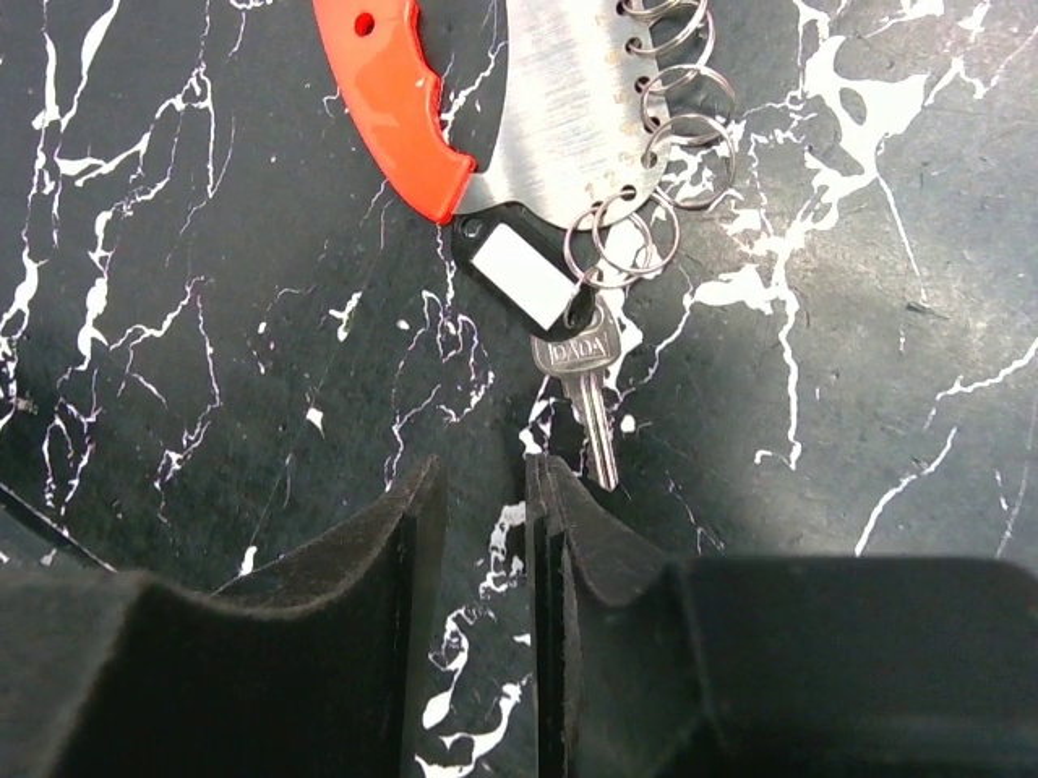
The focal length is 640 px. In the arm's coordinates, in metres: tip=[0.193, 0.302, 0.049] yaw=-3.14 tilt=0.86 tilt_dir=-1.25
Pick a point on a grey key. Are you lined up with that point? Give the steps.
Grey key: pixel (578, 360)
Spot straight below the gripper: (530, 445)
Gap right in the image ≈ 0.014 m
Gap up in the image ≈ 0.024 m
Image right, in the arm's axes = (cos(yaw), sin(yaw)) = (cos(-3.14), sin(-3.14)) = (-1.000, -0.002)
Image up, in the arm's axes = (-sin(yaw), cos(yaw)) = (0.002, -1.000)
Move = gap right × image right + gap up × image up = 0.014 × (-1.000, -0.002) + 0.024 × (0.002, -1.000) = (-0.014, -0.024) m
Goal = tip + move = (0.193, 0.302) + (-0.014, -0.024) = (0.179, 0.278) m
Distance to move = √((-0.014)² + (-0.024)²) = 0.028 m
Lined up (within 0.02 m)? 0.028 ≥ 0.02, so no
